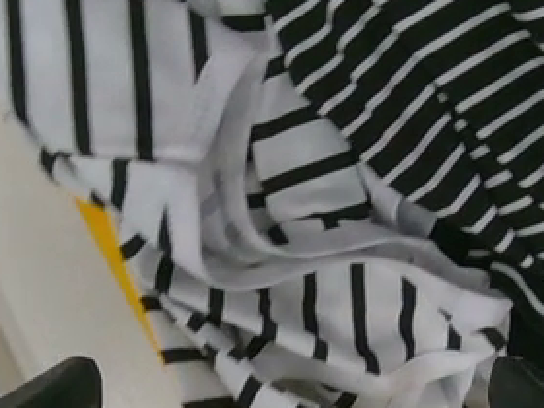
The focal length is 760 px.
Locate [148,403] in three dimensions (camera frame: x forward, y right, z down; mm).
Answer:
(340, -55, 90)

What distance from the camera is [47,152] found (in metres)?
0.245

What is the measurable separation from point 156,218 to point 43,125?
1.70 inches

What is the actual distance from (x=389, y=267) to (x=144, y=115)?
0.092m

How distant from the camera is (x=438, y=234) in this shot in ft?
0.858

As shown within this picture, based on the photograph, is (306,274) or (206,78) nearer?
(206,78)

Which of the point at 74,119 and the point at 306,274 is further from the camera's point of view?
the point at 306,274

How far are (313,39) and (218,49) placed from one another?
29mm

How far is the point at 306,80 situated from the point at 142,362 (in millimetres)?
163

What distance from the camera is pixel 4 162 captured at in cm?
35.1

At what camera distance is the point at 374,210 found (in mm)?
261

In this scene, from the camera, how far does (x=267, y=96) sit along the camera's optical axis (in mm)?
247

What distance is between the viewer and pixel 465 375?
272mm

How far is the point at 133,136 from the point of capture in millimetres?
232

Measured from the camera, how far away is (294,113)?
251mm

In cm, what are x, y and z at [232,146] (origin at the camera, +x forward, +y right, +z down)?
(24.8, -1.3, -1.8)

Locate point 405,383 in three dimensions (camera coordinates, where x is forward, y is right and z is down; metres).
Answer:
(0.264, 0.047, 0.064)

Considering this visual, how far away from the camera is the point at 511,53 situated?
222 millimetres
